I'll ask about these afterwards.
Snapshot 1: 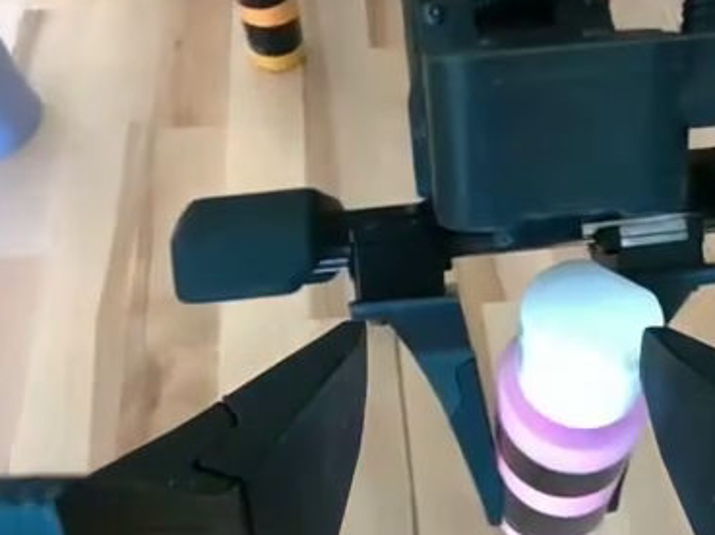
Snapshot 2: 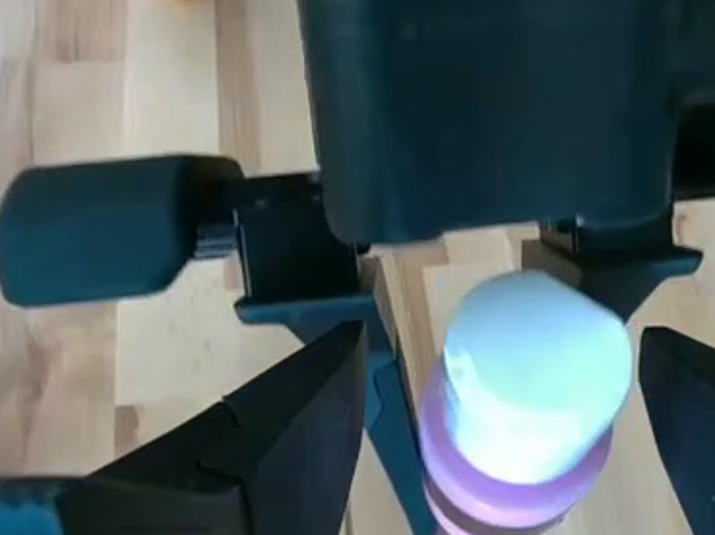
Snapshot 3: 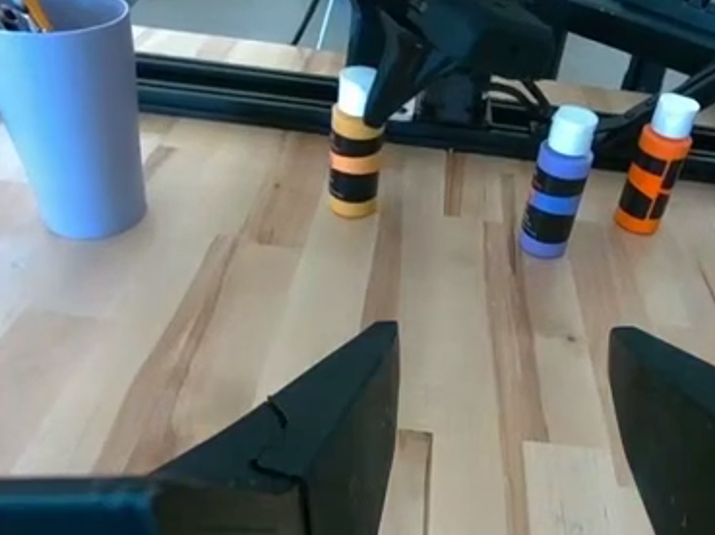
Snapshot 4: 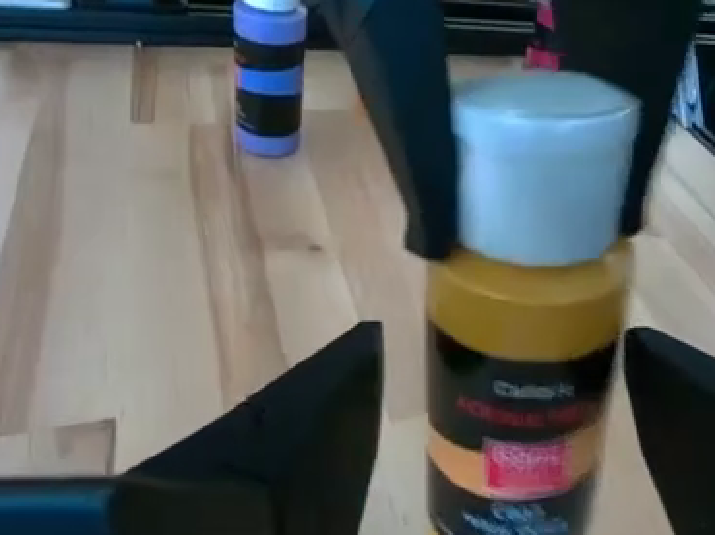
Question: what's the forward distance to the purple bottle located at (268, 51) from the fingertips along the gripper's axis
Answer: 8.2 inches

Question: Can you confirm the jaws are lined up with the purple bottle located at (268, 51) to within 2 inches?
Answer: no

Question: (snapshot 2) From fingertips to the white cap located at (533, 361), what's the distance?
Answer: 0.9 inches

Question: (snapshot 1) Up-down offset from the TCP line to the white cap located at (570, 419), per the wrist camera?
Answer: down by 0.8 inches

